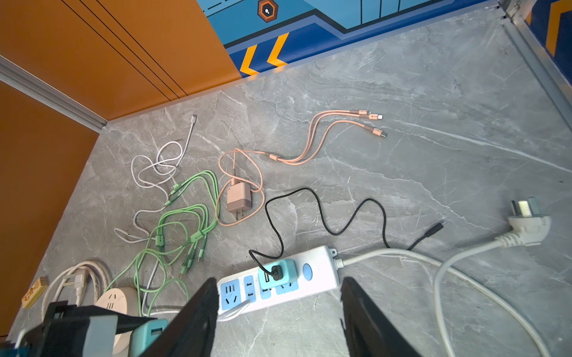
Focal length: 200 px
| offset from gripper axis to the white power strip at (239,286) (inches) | left 2.5, down 7.5 |
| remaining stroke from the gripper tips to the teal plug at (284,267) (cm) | 11.1 |
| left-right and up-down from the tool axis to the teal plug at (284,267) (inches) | right 0.2, down 4.6 |
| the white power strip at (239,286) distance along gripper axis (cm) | 13.8 |
